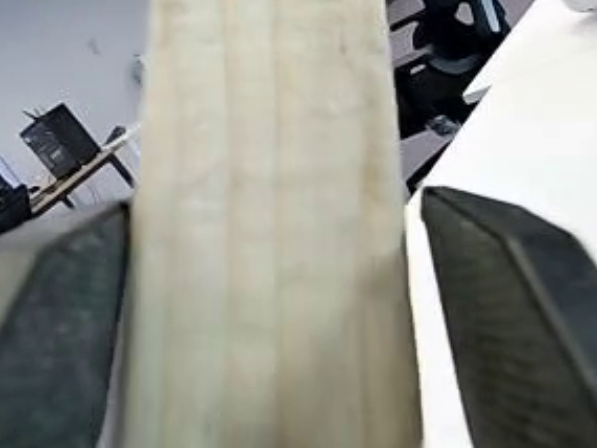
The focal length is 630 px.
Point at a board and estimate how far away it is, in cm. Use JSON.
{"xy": [271, 428], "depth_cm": 7.9}
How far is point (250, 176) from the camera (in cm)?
9.2
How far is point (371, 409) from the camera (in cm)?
7.9
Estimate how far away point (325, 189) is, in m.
0.091
